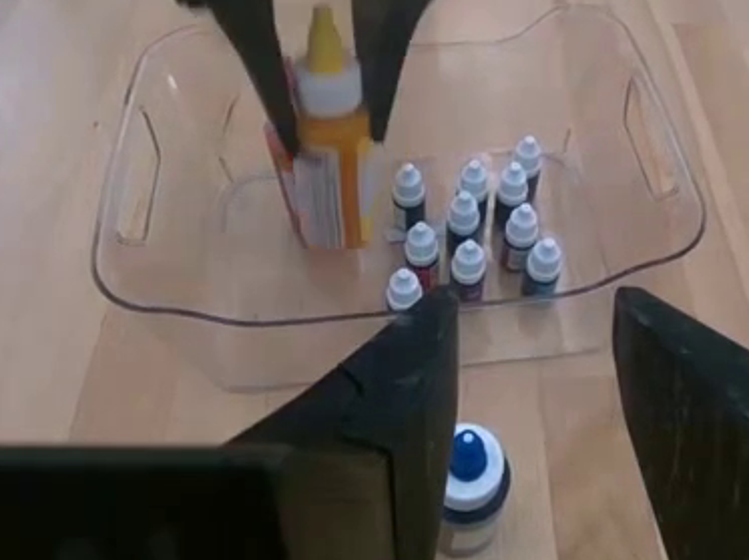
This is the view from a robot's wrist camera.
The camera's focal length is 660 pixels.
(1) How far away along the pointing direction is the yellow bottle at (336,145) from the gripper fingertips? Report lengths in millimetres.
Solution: 178 mm
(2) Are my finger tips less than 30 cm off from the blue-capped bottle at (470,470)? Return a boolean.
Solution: true
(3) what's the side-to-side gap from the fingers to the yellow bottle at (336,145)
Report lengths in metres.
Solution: 0.068 m left
